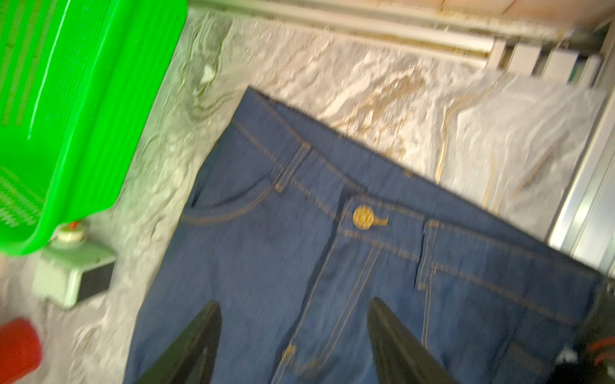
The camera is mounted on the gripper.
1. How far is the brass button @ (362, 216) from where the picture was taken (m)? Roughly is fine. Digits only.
0.23
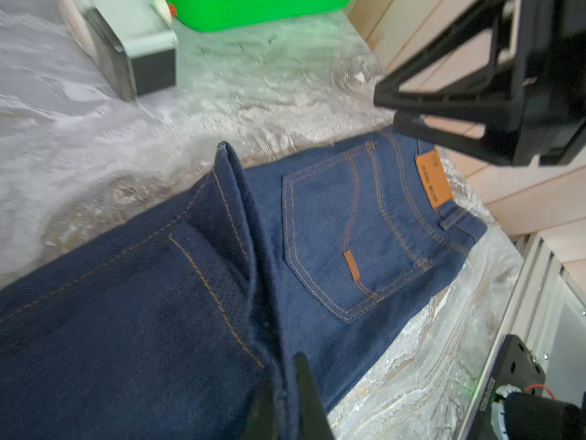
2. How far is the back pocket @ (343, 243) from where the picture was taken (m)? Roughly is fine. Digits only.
0.26
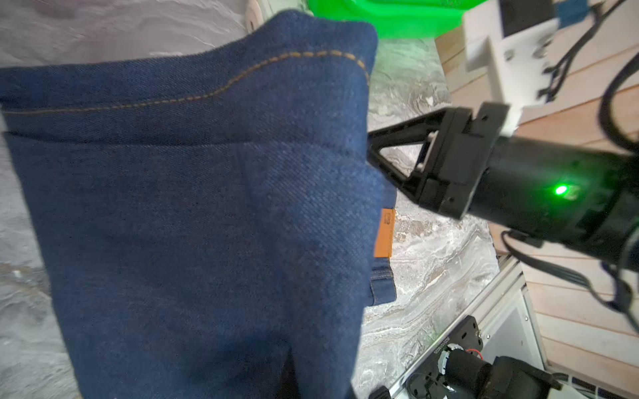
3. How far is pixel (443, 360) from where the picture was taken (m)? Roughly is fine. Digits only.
0.40
